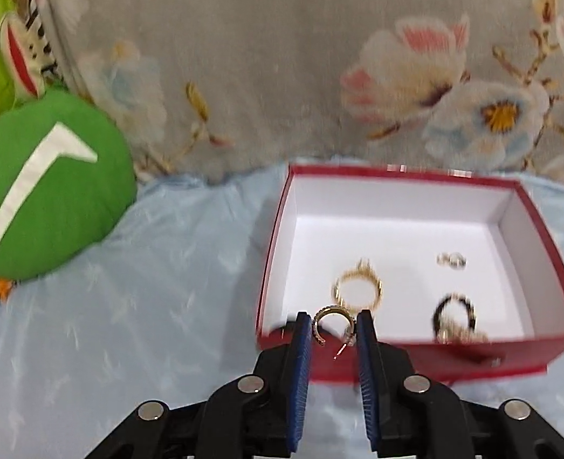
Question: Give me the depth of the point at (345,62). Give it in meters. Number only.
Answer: 0.403

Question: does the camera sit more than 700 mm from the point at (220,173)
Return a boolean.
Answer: False

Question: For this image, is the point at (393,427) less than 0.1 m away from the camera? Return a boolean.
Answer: True

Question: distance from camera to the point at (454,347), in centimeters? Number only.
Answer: 23.7

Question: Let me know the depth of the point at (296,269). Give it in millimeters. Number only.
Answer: 417

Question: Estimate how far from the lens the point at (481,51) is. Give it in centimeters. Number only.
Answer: 34.9

